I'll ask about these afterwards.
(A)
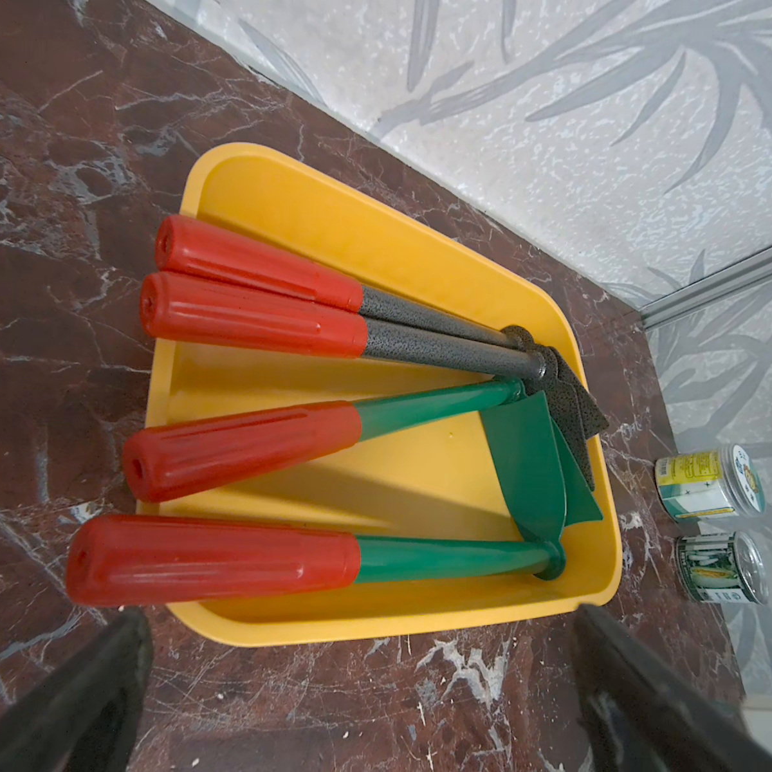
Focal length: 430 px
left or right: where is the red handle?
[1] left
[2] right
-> [1]
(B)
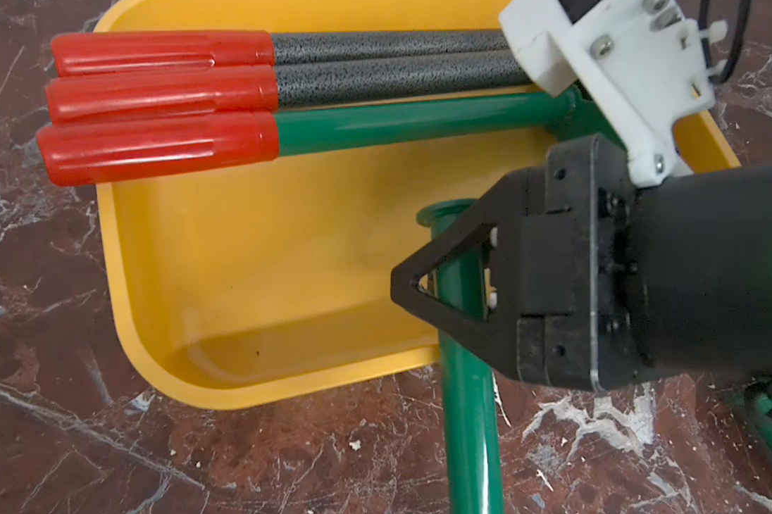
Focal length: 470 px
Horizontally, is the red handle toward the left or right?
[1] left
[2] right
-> [1]
